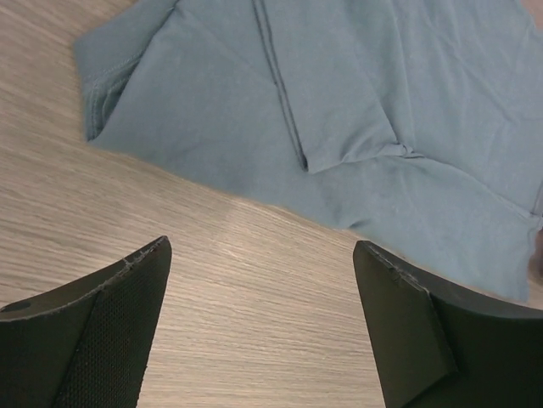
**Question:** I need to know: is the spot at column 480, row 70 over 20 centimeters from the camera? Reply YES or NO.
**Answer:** YES

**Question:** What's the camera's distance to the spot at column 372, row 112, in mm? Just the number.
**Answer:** 306

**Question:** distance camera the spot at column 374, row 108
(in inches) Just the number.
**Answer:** 12

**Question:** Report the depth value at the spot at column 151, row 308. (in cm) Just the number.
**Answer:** 12

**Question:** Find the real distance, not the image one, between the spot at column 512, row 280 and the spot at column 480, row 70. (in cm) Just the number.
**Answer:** 32

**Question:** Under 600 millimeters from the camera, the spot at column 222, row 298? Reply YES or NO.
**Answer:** YES

